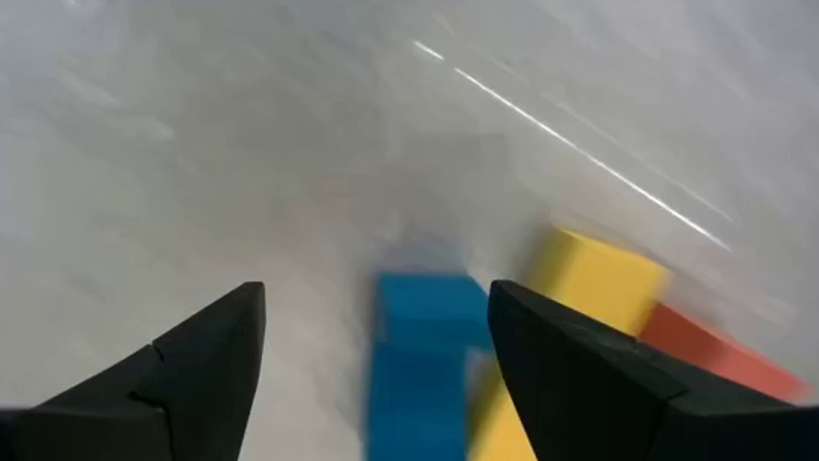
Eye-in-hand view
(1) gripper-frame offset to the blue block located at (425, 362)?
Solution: 13 millimetres to the right, 29 millimetres down, 21 millimetres forward
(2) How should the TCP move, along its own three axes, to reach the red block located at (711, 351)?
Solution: 90 millimetres to the right, 23 millimetres down, 16 millimetres forward
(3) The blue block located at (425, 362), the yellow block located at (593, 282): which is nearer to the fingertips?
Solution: the blue block
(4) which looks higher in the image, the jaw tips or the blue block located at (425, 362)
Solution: the jaw tips
